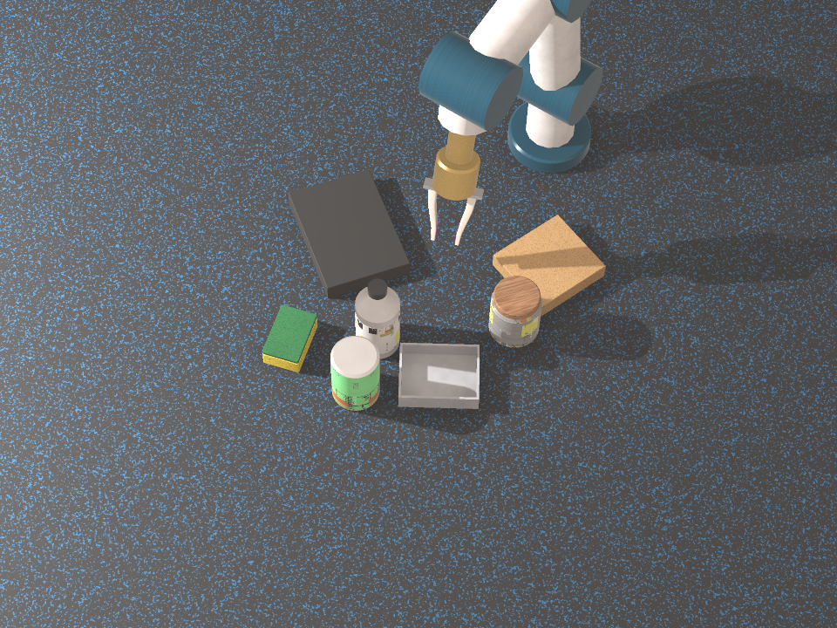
Q1. Is the point at [192, 200] more distant from the camera than 5 ft? (yes/no)
A1. yes

Q2. How far is the bottle located at [378, 317] from where the picture was taken? I need it in feet.
A2. 9.9

Q3. How much distance separates the camera from the box located at [349, 233]? I need it in feet.
A3. 10.5

Q4. The point at [465, 24] nearer to the lens than the point at [503, 89]? (yes/no)
A4. no

Q5. Distance between the bottle located at [378, 317] and the box located at [349, 233] please
I need it in feet.
A5. 0.8

Q6. Would the point at [466, 32] be more than 5 ft from the camera in this shot? (yes/no)
A6. yes

